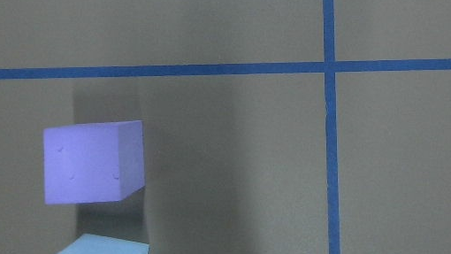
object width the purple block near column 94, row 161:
7.9 cm.
